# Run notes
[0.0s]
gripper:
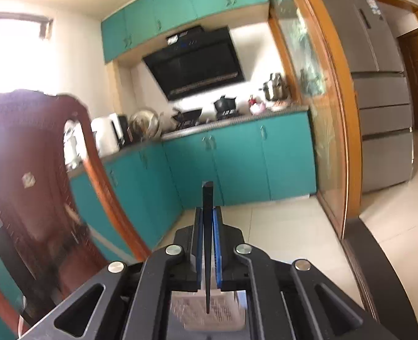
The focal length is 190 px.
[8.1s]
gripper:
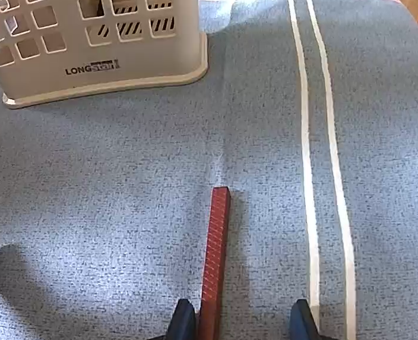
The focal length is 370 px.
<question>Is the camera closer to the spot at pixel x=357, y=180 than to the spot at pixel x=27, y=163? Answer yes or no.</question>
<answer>Yes</answer>
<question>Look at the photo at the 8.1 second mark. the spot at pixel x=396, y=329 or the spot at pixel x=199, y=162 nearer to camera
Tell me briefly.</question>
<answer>The spot at pixel x=396, y=329 sits closer.</answer>
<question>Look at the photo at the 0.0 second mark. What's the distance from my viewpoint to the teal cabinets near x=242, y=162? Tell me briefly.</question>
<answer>It's about 1.55 metres away.</answer>
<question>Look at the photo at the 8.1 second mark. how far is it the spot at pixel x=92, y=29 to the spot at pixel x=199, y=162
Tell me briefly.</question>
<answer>Roughly 0.09 metres.</answer>
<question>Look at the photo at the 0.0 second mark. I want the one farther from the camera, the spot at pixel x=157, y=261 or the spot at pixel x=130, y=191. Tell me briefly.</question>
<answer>The spot at pixel x=130, y=191 is the farther one.</answer>
